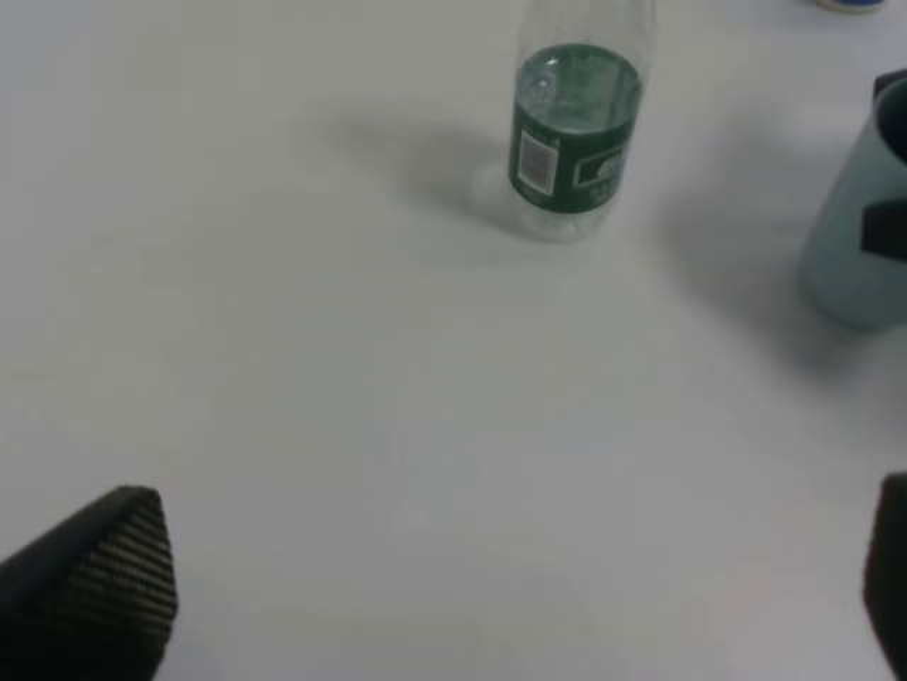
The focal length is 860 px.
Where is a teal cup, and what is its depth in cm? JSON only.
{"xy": [855, 256], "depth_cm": 35.2}
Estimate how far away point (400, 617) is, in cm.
30.0
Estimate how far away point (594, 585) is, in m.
0.309
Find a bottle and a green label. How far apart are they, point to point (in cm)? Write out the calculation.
Bottle: pixel (584, 48), depth ≈ 32.5 cm
Green label: pixel (577, 91), depth ≈ 33.1 cm
Offset in the image plane ≈ 1.4 cm
Depth offset = 33.1 - 32.5 = 0.6 cm
Total distance = √(offset in the image plane² + depth offset²) = √(1.4² + 0.6²) = 1.5 cm
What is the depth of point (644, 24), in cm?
33.3
